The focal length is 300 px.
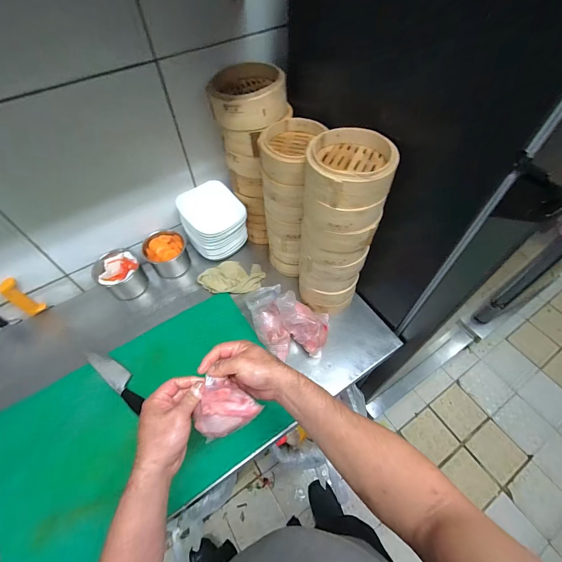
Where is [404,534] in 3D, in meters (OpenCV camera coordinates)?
(0.153, 0.314, 0.374)

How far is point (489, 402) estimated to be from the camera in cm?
170.4

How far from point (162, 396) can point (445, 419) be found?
5.533ft

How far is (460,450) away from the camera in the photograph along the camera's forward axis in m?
1.58

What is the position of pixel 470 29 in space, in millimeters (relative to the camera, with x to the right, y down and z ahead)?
(322, -426, 511)

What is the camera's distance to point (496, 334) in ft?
6.03

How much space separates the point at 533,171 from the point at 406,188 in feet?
1.03

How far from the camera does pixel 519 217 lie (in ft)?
1.40

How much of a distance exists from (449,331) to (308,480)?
1033 millimetres

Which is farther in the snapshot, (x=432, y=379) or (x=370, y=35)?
(x=432, y=379)

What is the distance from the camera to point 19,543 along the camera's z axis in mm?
572

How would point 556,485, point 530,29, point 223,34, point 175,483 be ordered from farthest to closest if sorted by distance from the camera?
point 556,485
point 223,34
point 175,483
point 530,29

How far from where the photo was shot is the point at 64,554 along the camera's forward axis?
56.8 cm

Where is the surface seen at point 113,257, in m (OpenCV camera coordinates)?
(-0.489, -0.067, 0.881)

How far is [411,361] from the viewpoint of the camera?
160.9 cm

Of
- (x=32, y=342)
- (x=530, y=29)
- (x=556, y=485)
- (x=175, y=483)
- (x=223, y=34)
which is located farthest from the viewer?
(x=556, y=485)

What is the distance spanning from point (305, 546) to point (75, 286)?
900mm

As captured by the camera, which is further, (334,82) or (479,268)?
(334,82)

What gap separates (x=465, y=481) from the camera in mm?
1509

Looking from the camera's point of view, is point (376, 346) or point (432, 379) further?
point (432, 379)

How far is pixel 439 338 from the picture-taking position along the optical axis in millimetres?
1591

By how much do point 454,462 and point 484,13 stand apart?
1.83 meters

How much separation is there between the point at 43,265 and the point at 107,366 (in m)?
0.34
